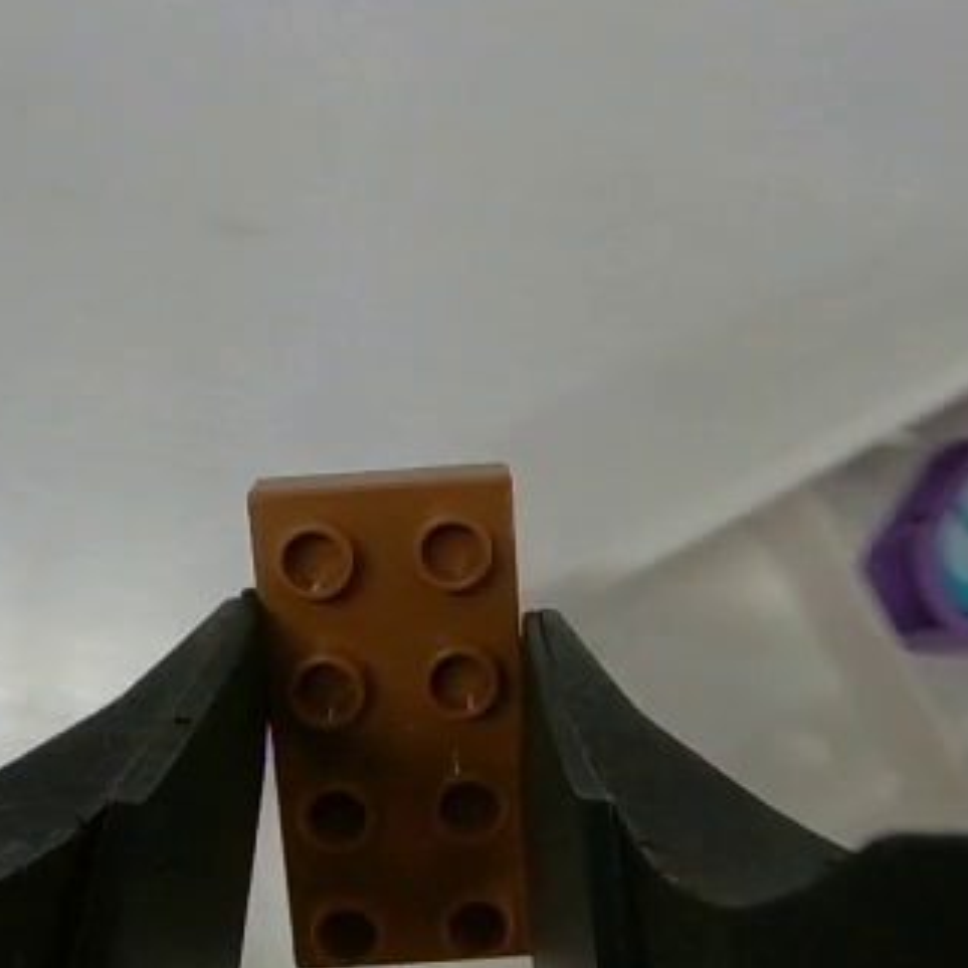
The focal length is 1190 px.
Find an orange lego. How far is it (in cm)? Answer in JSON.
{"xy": [390, 589], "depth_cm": 13.8}
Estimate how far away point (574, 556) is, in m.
0.306
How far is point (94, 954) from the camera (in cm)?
7.1
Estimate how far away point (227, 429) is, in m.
0.304
